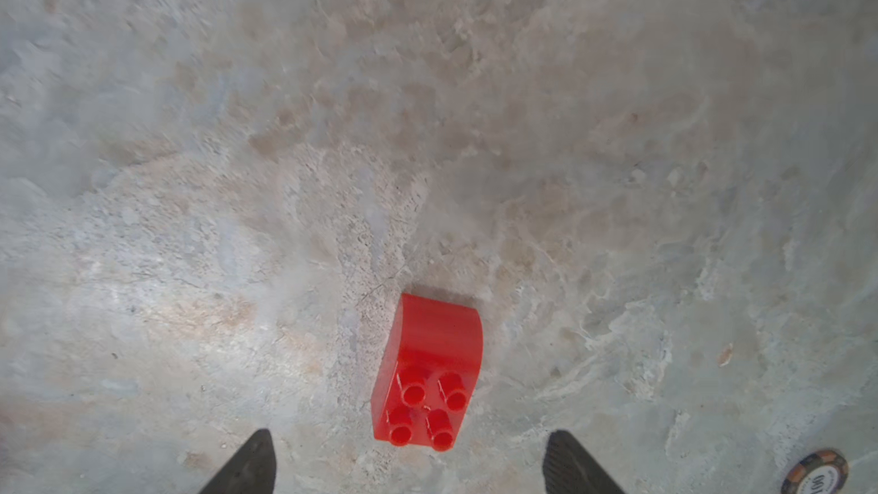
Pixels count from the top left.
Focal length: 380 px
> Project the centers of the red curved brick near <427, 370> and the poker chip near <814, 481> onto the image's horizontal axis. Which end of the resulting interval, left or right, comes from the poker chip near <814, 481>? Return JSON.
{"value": "right"}
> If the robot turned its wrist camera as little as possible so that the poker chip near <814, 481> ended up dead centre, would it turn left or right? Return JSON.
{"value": "right"}
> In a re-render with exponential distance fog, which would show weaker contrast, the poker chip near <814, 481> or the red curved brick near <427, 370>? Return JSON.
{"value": "the poker chip"}
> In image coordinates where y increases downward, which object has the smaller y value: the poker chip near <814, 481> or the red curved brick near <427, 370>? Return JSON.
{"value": "the red curved brick"}
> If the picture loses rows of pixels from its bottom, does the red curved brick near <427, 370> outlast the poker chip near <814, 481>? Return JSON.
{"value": "yes"}
